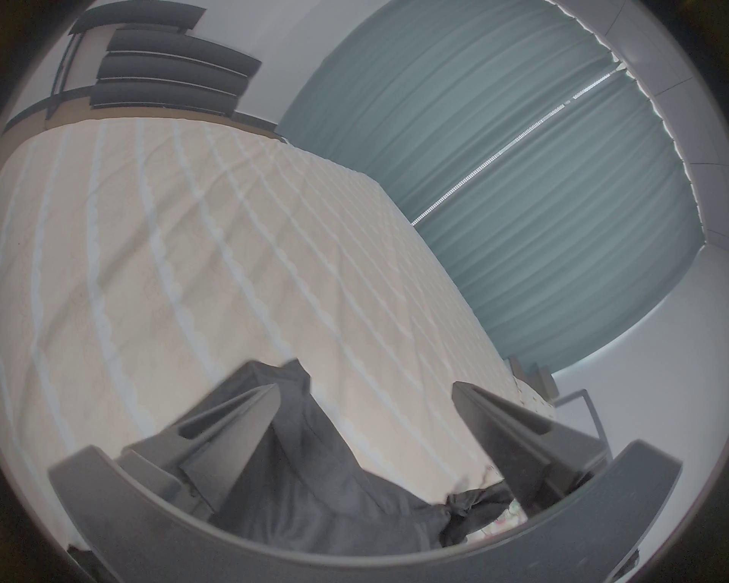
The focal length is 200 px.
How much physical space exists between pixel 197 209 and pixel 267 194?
0.478 ft

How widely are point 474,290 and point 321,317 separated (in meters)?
1.360

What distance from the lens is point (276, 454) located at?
13.2cm

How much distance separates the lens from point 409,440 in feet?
0.810

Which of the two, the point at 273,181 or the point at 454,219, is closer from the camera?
the point at 273,181

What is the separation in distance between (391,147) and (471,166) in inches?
22.72

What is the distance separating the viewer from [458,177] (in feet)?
3.629

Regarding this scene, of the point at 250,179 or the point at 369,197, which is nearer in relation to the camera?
the point at 250,179

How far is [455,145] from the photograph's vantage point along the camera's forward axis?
40.85 inches

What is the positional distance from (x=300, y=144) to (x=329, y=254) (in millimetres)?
1845

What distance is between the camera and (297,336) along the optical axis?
0.224m

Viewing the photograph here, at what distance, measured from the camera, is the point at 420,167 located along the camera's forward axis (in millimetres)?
1192

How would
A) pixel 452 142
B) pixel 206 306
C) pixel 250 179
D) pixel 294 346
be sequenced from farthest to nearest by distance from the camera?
pixel 452 142 > pixel 250 179 > pixel 294 346 > pixel 206 306

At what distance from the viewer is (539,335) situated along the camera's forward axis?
46.79 inches

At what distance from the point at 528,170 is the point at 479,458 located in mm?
1495

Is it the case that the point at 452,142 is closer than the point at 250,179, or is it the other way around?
the point at 250,179

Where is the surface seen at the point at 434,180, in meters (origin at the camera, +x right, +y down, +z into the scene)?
(0.479, -0.747, 1.186)

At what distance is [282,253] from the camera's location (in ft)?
0.902

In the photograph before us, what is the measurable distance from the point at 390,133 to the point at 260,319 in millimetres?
1570

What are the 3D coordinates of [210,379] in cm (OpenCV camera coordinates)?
(-13.3, 7.7, 13.6)

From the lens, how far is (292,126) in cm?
151.2

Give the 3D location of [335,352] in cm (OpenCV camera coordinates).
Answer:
(-3.7, 8.1, 25.1)

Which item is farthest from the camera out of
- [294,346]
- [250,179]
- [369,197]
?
[369,197]
